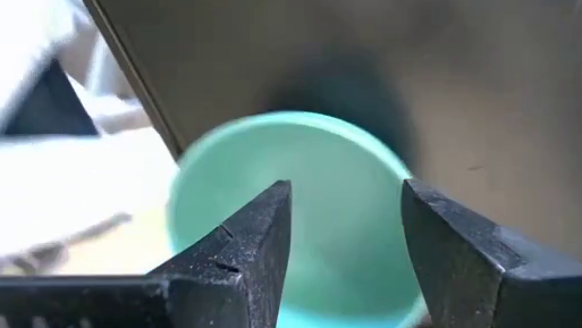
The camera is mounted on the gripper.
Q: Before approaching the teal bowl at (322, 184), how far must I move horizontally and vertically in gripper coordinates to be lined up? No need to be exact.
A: left: 1 centimetre / down: 5 centimetres
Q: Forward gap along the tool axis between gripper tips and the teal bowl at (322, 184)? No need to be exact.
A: 11 centimetres
